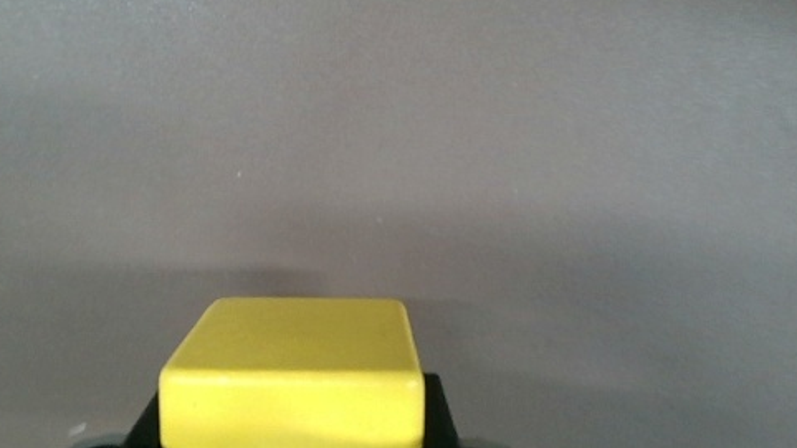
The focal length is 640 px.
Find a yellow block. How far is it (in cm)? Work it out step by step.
Position in the image: (291, 395)
Opposite edges: (161, 433), (422, 433)
Span in pixels = 422 − 161 = 261 px
True span ≈ 5.0 cm
Depth = focal length × true span / span in pixels = 640 × 5.0 / 261 = 12.3 cm
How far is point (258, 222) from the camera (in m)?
0.197
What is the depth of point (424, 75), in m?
0.192
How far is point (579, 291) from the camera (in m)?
0.200
